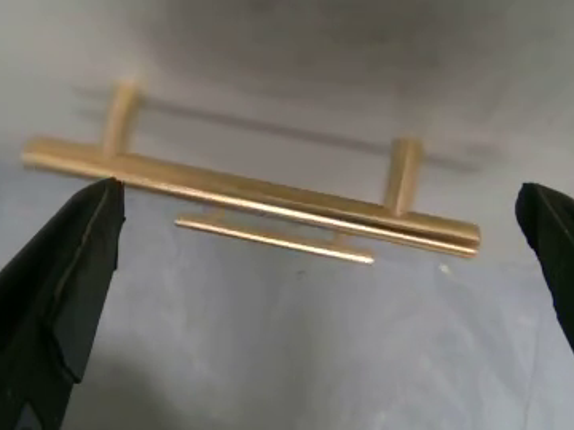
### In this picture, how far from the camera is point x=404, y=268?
About 0.591 metres

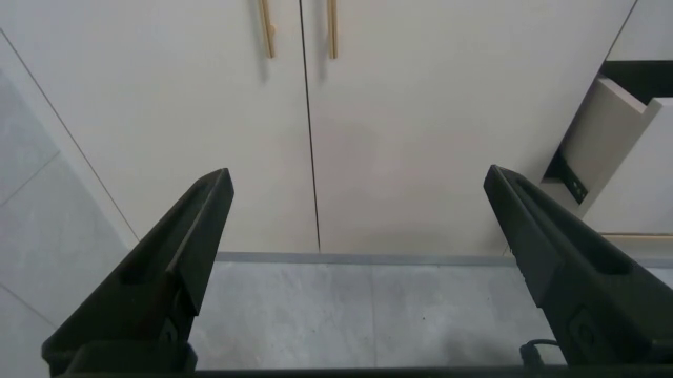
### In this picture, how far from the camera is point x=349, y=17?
About 0.421 metres

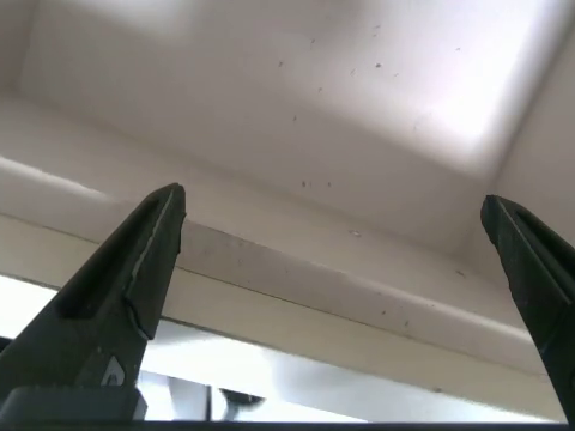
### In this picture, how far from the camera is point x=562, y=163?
About 0.229 metres

